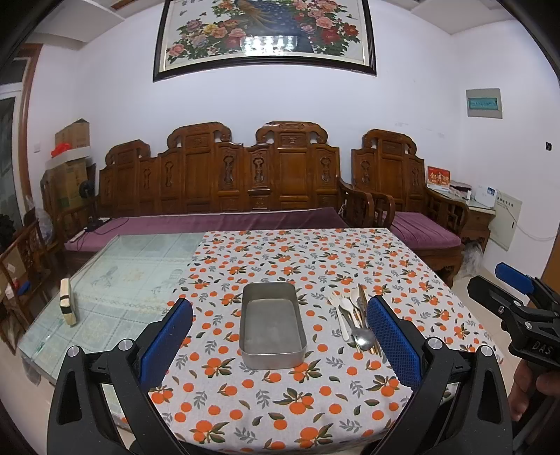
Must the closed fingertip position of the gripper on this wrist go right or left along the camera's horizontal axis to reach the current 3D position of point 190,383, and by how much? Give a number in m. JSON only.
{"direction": "left", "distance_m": 0.164}

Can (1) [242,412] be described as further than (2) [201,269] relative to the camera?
No

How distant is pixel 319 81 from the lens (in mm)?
1293

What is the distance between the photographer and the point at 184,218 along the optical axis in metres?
1.409

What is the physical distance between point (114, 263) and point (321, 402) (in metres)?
0.840

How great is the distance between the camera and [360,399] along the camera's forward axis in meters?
0.277

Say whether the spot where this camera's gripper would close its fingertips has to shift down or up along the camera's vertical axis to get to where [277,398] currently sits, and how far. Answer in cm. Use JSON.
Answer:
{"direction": "down", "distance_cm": 23.9}

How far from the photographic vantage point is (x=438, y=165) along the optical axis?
4.888 ft

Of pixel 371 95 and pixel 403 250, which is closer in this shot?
pixel 403 250

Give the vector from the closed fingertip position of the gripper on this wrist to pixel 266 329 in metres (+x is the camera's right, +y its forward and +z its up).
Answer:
(-0.029, 0.311, -0.165)

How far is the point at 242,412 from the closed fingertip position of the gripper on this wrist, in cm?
29.3

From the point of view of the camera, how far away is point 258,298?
0.529 m

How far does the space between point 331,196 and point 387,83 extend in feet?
3.715

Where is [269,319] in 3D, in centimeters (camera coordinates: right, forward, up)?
(-2.3, 46.9, -18.6)

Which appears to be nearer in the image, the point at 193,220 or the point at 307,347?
the point at 307,347

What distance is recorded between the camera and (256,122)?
1417 mm

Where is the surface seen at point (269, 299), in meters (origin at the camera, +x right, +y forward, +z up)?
(-0.025, 0.529, -0.156)

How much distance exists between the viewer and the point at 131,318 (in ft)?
1.436

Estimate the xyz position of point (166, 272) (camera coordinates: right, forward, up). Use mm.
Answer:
(-374, 635, -114)

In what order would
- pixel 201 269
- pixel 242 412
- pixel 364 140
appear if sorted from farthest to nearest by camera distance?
pixel 364 140 → pixel 201 269 → pixel 242 412

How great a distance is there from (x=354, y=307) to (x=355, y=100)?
5.134 feet

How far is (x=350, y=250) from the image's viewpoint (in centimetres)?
76.4

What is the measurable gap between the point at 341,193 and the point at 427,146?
3.285 feet

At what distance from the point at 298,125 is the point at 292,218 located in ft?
2.290

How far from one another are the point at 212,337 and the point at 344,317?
30.5cm

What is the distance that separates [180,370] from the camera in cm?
32.9

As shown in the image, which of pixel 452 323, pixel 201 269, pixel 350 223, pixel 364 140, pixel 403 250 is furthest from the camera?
pixel 364 140
